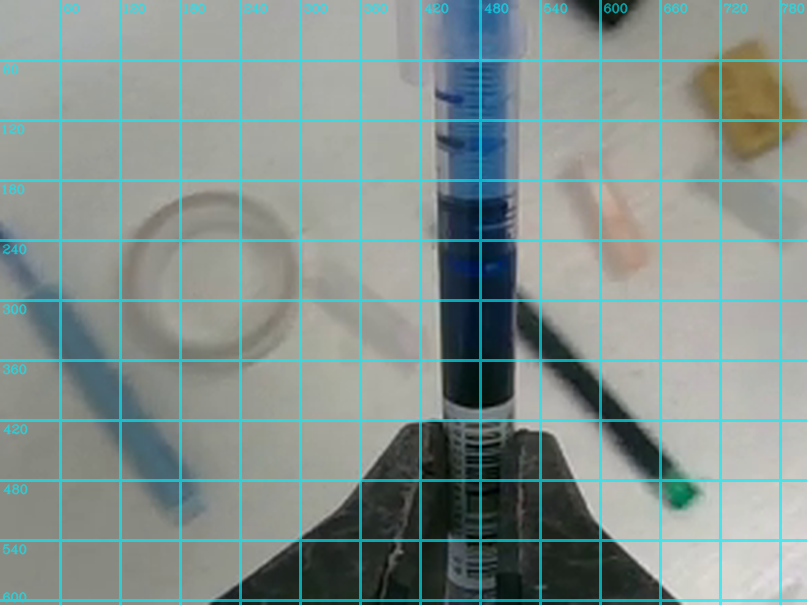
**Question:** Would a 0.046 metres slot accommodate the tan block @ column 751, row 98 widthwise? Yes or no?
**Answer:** yes

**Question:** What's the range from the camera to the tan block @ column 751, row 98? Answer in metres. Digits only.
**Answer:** 0.335

